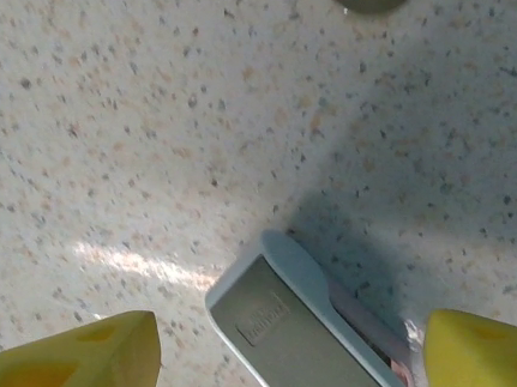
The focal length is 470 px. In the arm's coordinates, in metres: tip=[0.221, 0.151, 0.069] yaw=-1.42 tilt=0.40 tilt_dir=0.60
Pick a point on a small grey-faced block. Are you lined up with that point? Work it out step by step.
Small grey-faced block: at (306, 346)
Where the gripper would land: (312, 276)
Error right in the image ≈ -0.002 m
Error up in the image ≈ -0.017 m
Image right, in the arm's axes = (cos(yaw), sin(yaw)) = (cos(-1.42), sin(-1.42)) = (0.150, -0.989)
Image up, in the arm's axes = (-sin(yaw), cos(yaw)) = (0.989, 0.150)
Move = error right · image right + error up · image up = -0.002 · (0.150, -0.989) + (-0.017) · (0.989, 0.150) = (-0.017, -0.001) m
New position = tip + move = (0.221, 0.151) + (-0.017, -0.001) = (0.204, 0.150) m
Length of the move = √((-0.017)² + (-0.001)²) = 0.017 m
Lined up (within 0.02 m)? 0.017 < 0.02, so yes
